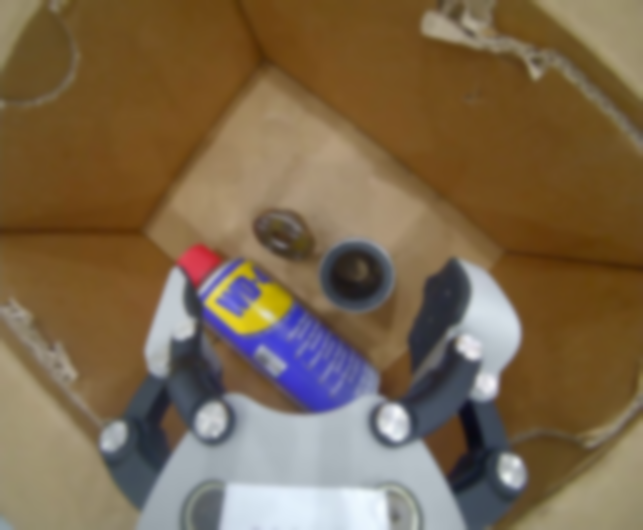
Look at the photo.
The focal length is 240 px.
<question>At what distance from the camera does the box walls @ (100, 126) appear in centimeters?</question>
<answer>14.7 centimetres</answer>
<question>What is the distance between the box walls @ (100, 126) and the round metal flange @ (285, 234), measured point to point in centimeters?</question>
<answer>14.6 centimetres</answer>
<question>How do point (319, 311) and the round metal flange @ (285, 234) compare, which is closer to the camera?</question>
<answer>The round metal flange @ (285, 234)</answer>
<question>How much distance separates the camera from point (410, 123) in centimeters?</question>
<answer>15.3 centimetres</answer>
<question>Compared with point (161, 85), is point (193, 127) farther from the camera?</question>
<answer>Yep</answer>
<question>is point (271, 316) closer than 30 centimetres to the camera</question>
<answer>Yep</answer>
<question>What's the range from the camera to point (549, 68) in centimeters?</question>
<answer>7.0 centimetres</answer>
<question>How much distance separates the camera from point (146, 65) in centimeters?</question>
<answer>14.3 centimetres</answer>
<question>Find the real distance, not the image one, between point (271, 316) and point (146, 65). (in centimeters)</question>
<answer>19.1 centimetres</answer>
